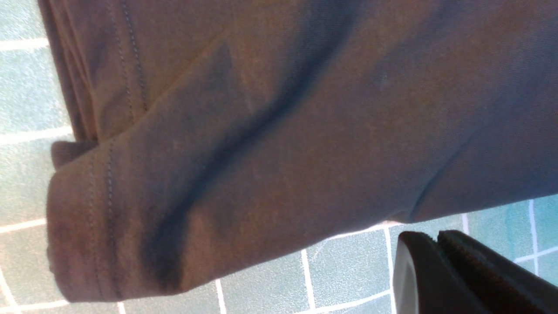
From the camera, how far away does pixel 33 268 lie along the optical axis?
188 millimetres

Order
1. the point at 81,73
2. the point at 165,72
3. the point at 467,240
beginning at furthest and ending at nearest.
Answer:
1. the point at 81,73
2. the point at 165,72
3. the point at 467,240

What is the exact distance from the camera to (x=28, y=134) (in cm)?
17.9

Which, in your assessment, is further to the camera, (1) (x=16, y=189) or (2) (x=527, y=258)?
(2) (x=527, y=258)

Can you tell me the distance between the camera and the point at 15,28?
0.171 m

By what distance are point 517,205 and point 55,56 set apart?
260mm

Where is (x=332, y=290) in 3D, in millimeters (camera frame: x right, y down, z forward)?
(29, 72, 221)

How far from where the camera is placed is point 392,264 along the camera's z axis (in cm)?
22.7

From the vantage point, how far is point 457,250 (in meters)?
0.102

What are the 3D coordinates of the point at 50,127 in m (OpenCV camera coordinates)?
(-0.105, -0.016, 0.180)

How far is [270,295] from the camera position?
214 mm

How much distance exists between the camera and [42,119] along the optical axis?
0.179 metres

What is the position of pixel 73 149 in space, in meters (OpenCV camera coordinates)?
(-0.092, -0.006, 0.177)

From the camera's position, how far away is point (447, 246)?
0.104 metres

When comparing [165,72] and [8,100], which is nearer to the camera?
[165,72]

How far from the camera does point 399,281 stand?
0.116 metres

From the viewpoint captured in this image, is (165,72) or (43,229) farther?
(43,229)

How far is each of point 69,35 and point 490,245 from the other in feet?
0.820

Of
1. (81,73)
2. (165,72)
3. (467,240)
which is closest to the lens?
(467,240)

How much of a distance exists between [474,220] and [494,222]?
1.4 cm

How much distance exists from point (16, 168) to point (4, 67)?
45 mm

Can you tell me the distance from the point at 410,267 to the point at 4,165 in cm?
17.8
